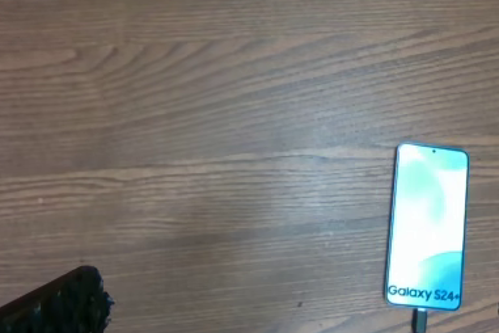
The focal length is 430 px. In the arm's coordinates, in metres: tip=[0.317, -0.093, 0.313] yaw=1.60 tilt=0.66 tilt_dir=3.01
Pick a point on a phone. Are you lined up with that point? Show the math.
Phone: pixel (425, 266)
Spot straight below the gripper: (270, 239)
Error right in the picture ~ 0.150 m
Error up in the picture ~ -0.025 m
Picture right, in the arm's axes = (cos(yaw), sin(yaw)) = (cos(1.60), sin(1.60)) = (-0.029, 1.000)
Picture up, in the arm's axes = (-sin(yaw), cos(yaw)) = (-1.000, -0.029)
Move = error right * picture right + error up * picture up = 0.150 * (-0.029, 1.000) + (-0.025) * (-1.000, -0.029) = (0.021, 0.151) m
Goal = tip + move = (0.317, -0.093) + (0.021, 0.151) = (0.338, 0.058) m
Distance to move = sqrt(0.021**2 + 0.151**2) = 0.152 m
Lined up (within 0.02 m)? 0.152 >= 0.02, so no
